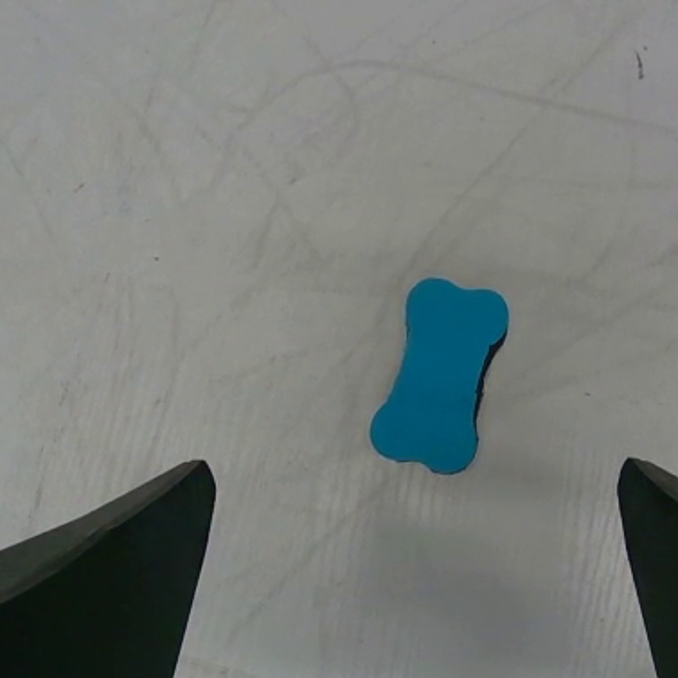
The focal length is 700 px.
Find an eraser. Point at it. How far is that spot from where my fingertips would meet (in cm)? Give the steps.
Where the fingertips would meet: at (412, 481), depth ≈ 14.9 cm
Eraser: at (439, 374), depth ≈ 27.0 cm
Forward = object depth − fingertip depth = 27.0 − 14.9 = 12.1 cm
Right of the fingertips ≈ 0.9 cm
Down from the fingertips ≈ -2.6 cm
Straight-line distance = √(forward² + right² + down²) = √(12.1² + 0.9² + (-2.6)²) = 12.4 cm
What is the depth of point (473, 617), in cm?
27.4
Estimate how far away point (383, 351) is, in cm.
29.4
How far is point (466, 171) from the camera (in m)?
0.30
